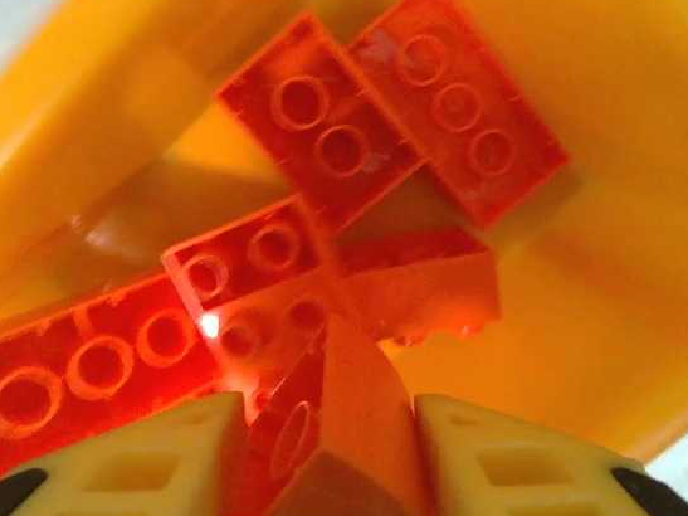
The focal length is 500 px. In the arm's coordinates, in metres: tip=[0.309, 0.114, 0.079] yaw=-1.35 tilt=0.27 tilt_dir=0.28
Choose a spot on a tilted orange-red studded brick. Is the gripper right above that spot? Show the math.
Tilted orange-red studded brick: pixel (342, 364)
Spot straight below the gripper: (326, 417)
Gap right in the image ≈ 0.003 m
Gap up in the image ≈ 0.014 m
Image right, in the arm's axes = (cos(yaw), sin(yaw)) = (cos(-1.35), sin(-1.35)) = (0.219, -0.976)
Image up, in the arm's axes = (-sin(yaw), cos(yaw)) = (0.976, 0.219)
Move = gap right * image right + gap up * image up = 0.003 * (0.219, -0.976) + 0.014 * (0.976, 0.219) = (0.014, 0.000) m
Target = tip + move = (0.309, 0.114) + (0.014, 0.000) = (0.323, 0.114) m
Distance to move = sqrt(0.014^2 + 0.000^2) = 0.014 m
Lined up (within 0.02 m)? 0.014 < 0.02, so yes
